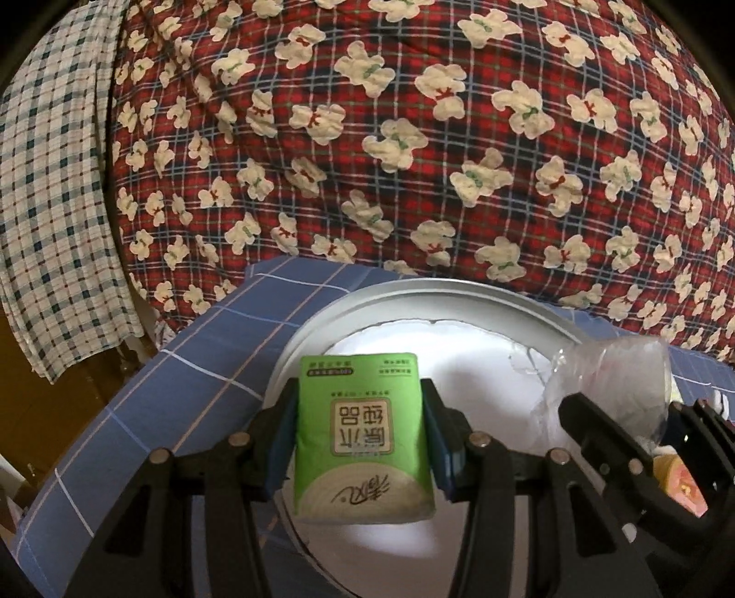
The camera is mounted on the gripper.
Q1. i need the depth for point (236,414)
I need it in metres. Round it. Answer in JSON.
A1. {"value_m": 0.19}

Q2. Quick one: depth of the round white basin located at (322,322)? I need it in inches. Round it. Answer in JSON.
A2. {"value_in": 8}

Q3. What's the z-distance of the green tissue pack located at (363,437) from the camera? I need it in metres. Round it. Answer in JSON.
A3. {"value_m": 0.09}

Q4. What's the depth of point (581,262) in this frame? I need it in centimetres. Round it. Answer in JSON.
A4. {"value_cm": 30}

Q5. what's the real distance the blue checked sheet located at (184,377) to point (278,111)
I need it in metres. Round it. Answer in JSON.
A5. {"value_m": 0.34}

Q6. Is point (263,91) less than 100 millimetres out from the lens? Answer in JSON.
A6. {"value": false}

